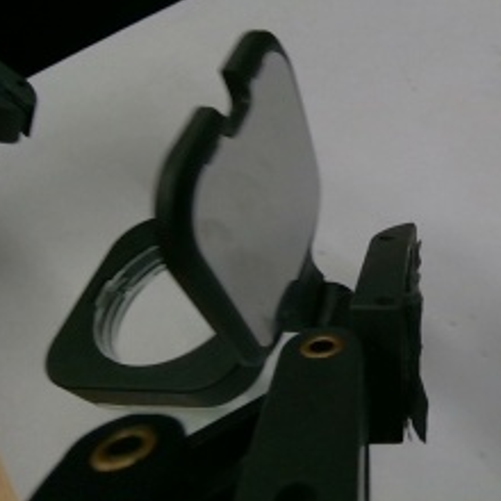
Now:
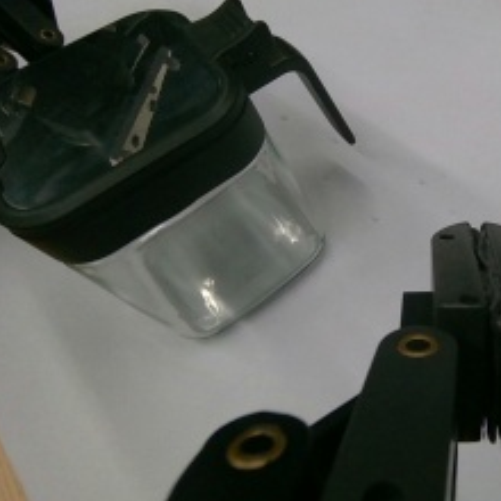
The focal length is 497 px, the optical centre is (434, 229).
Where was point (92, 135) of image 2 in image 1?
moved
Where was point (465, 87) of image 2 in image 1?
[488, 230]
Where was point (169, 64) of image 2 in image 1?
moved
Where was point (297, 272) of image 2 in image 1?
hidden
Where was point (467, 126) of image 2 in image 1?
[492, 269]
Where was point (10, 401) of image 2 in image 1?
out of view
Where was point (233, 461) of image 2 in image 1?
on the gripper
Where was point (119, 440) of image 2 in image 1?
out of view
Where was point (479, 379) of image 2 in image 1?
on the gripper
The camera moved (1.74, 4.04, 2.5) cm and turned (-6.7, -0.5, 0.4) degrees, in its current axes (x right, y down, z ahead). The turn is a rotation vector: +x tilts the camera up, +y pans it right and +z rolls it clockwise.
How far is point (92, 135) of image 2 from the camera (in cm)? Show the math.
Match in image 1: it moved, so can't triangulate
Estimated depth ≈ 14.0 cm
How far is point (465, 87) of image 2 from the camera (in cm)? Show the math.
Match in image 1: (488, 230)
Lens distortion: small
With the camera's turn undone = (488, 230) rotated by (6.7, 0.5, -0.4) degrees = (493, 171)
Parallax in y = 171 - 87 = 84 px
Pixels from centre = 171 - 229 = -58 px
Depth = (focal length · move down - pixels from centre · move ahead) / parallax = (497 · 4.04 - (-58) · 2.5) / 84 = (2007.88 - (-145)) / 84 = 2152.88 / 84 = 25.6 cm
